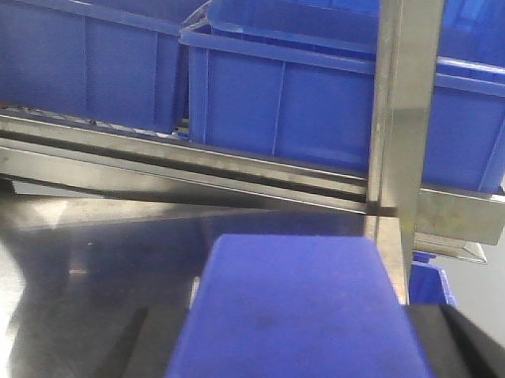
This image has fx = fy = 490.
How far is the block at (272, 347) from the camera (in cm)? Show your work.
Actual span ≈ 4.1 cm
Opposite edges: (175, 347), (420, 347)
Span in the image = 420 - 175 = 245 px
Depth = focal length · actual span / span in the image = 490 · 4.1 / 245 = 8.2 cm
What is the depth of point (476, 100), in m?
0.584
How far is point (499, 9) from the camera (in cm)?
75.5
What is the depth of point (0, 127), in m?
0.659
